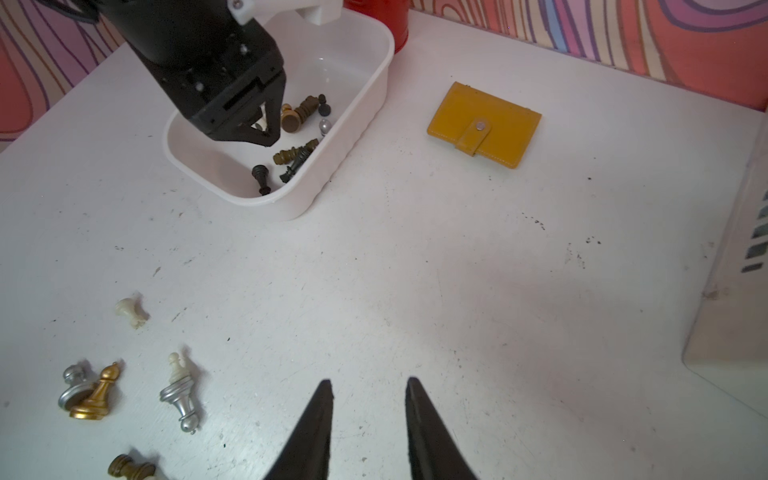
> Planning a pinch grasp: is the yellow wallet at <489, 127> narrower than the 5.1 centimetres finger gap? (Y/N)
N
